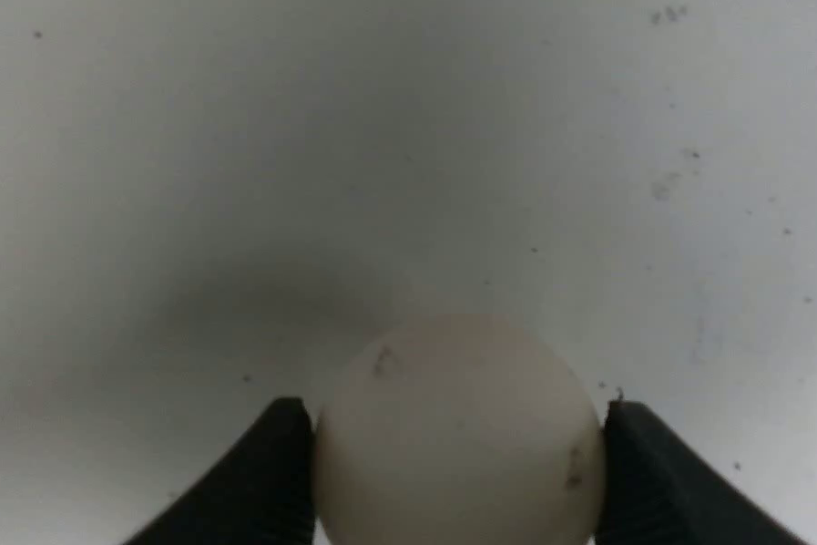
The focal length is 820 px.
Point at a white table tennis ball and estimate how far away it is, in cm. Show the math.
Position in the image: (462, 460)
Opposite edges: (316, 445), (602, 445)
Span in the image = 602 - 316 = 286 px
True span ~ 3.6 cm
Distance = focal length * true span / span in the image = 820 * 3.6 / 286 = 10.3 cm
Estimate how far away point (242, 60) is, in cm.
13.2
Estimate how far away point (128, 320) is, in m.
0.125
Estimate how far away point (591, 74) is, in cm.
14.7
